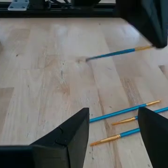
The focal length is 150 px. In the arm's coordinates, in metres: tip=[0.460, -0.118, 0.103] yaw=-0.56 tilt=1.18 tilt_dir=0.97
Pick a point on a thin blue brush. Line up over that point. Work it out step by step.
Thin blue brush: at (118, 52)
Spot straight below the gripper: (100, 165)
Gap right in the image ≈ 0.043 m
Gap up in the image ≈ 0.238 m
Image right, in the arm's axes = (cos(yaw), sin(yaw)) = (cos(-0.56), sin(-0.56)) = (0.847, -0.531)
Image up, in the arm's axes = (-sin(yaw), cos(yaw)) = (0.531, 0.847)
Move = gap right × image right + gap up × image up = 0.043 × (0.847, -0.531) + 0.238 × (0.531, 0.847) = (0.163, 0.179) m
Target = tip + move = (0.460, -0.118) + (0.163, 0.179) = (0.623, 0.061) m
Distance to move = √(0.163² + 0.179²) = 0.242 m
Already lined up (within 0.02 m)? 0.242 ≥ 0.02, so no
